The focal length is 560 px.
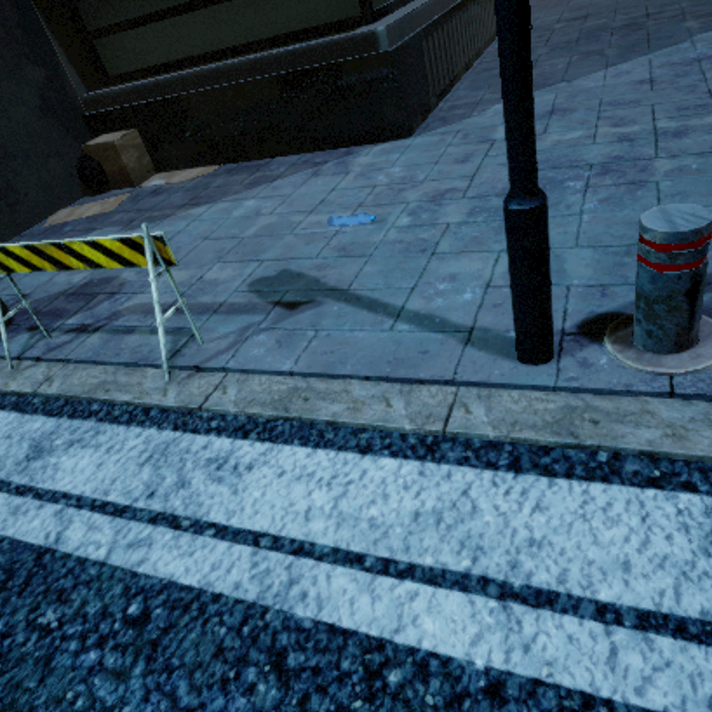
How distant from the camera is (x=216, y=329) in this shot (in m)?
3.32

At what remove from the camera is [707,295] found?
8.15 feet

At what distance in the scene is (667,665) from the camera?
1413mm

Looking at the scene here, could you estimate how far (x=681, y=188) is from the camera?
335 cm

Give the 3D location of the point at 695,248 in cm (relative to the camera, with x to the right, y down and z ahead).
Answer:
(120, -38, 195)

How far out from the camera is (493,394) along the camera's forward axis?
7.69ft

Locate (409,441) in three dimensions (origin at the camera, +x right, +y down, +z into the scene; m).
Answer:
(0.22, 0.35, 2.30)

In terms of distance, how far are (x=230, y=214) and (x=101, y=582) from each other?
3.60 meters

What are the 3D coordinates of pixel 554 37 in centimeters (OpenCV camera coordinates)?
(283, -454, 793)

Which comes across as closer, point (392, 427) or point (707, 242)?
point (707, 242)

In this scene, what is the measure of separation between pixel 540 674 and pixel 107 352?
2.94m

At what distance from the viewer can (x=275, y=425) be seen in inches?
102

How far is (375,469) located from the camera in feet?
7.31

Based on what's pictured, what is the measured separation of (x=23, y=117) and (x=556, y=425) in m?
6.68

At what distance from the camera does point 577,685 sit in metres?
1.43

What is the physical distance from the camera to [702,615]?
4.88 feet

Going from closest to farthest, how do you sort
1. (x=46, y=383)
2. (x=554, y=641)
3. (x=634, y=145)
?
(x=554, y=641)
(x=46, y=383)
(x=634, y=145)

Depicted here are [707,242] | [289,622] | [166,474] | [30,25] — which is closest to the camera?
[289,622]

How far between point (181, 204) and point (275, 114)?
55.4 inches

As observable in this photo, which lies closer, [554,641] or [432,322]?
[554,641]

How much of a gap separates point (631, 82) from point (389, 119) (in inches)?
91.8

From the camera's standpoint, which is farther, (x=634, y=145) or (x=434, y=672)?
(x=634, y=145)

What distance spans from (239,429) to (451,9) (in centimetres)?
635
